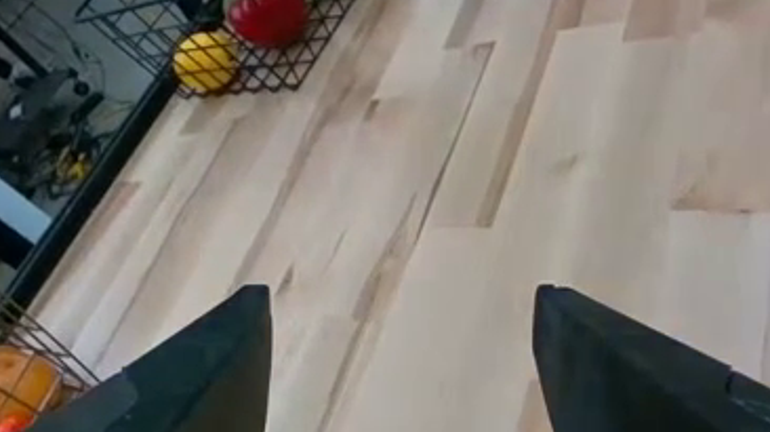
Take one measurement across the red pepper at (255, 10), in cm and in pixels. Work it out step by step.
Actual span ≈ 7.1 cm
Endpoints: (227, 14), (306, 5)
Apparent span = √((306 - 227)² + (14 - 5)²) = 80 px
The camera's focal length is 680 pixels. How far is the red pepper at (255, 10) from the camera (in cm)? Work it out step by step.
Distance from the camera = focal length × actual span / apparent span = 680 × 7.1 / 80 = 60.4 cm
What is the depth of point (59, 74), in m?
3.501
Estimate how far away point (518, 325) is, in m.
0.322
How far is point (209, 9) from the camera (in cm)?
75.7
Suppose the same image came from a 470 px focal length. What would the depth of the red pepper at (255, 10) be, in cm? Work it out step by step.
Distance from the camera = focal length × actual span / apparent span = 470 × 7.1 / 80 = 41.7 cm
